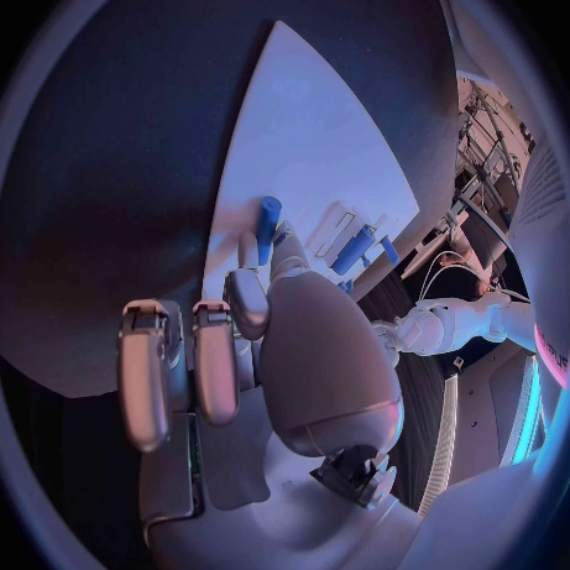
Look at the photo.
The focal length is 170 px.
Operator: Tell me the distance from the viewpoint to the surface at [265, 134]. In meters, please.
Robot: About 0.078 meters.
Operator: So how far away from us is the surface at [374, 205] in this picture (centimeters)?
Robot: Roughly 18.7 centimeters from the viewpoint.
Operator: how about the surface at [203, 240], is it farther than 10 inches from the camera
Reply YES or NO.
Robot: NO
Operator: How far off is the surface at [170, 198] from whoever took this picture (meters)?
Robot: I'd say 0.080 meters.
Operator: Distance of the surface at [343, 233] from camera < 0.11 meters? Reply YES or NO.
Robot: NO
